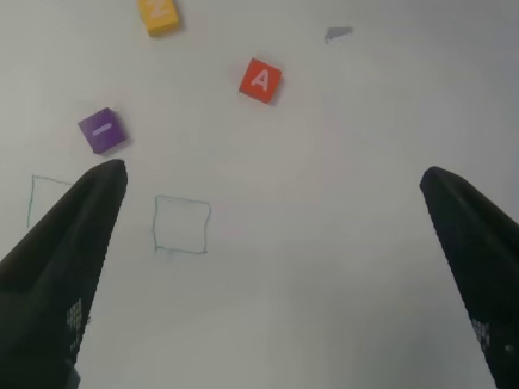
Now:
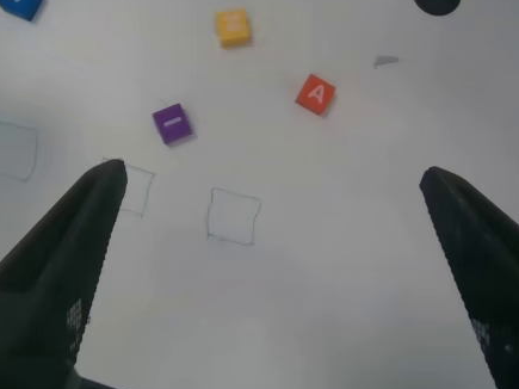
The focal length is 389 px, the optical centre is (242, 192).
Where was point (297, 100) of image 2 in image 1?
[241, 89]
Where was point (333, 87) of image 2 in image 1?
[279, 71]
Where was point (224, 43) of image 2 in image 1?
[152, 32]
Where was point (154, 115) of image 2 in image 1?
[80, 123]
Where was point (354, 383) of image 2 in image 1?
[326, 383]
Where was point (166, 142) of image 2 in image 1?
[98, 152]
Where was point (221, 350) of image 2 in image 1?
[183, 364]
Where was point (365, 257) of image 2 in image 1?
[329, 253]
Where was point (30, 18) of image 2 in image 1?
out of view
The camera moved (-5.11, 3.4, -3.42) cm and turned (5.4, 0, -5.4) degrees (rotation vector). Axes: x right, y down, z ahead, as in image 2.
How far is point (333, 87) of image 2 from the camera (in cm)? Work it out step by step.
Match in image 1: (279, 71)
Lens distortion: small
Corrected for the turn = (279, 71) rotated by (-5.4, 0, 5.4) degrees = (287, 114)
Shift in x = 287 - 333 = -46 px
Pixels from centre = 287 - 242 = 45 px
Depth = (focal length * move right - pixels from centre * move ahead) / shift = (389 * (-5.11) - 45 * (-3.42)) / (-46) = (-1987.79 - (-153.9)) / (-46) = -1833.89 / (-46) = 39.9 cm
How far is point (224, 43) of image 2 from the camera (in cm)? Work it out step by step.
Match in image 1: (152, 32)
Lens distortion: small
Corrected for the turn = (152, 32) rotated by (-5.4, 0, 5.4) degrees = (168, 66)
Shift in x = 168 - 224 = -56 px
Pixels from centre = 168 - 242 = -74 px
Depth = (focal length * move right - pixels from centre * move ahead) / shift = (389 * (-5.11) - (-74) * (-3.42)) / (-56) = (-1987.79 - 253.08) / (-56) = -2240.87 / (-56) = 40.0 cm
